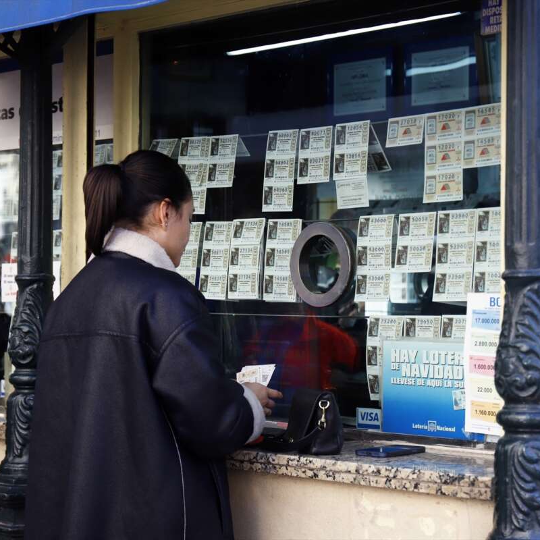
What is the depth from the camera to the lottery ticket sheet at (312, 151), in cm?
418.0
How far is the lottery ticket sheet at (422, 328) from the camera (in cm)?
380.5
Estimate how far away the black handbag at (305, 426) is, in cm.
339.6
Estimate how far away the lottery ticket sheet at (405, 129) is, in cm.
393.0
